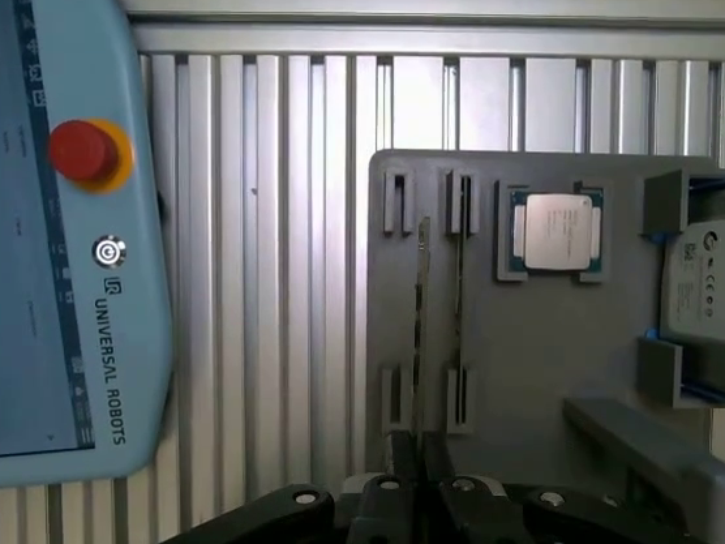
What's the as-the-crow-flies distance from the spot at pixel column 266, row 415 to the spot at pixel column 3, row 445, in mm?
Around 142 millimeters
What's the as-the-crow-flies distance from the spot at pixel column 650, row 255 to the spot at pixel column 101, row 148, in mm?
Around 303 millimeters
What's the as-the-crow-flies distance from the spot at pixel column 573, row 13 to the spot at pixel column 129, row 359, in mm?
Around 321 millimeters
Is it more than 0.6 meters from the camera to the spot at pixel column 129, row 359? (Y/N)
N
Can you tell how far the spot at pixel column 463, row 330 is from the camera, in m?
Around 0.295 meters
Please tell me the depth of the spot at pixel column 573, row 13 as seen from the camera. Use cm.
Around 30.5 centimeters
